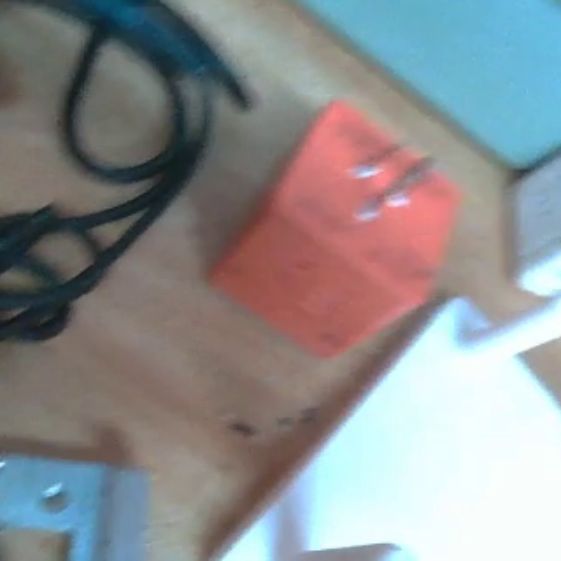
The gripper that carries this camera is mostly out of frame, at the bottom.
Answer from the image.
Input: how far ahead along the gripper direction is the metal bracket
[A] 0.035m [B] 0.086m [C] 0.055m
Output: [B] 0.086m
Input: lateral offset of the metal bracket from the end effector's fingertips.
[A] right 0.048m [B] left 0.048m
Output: [B] left 0.048m
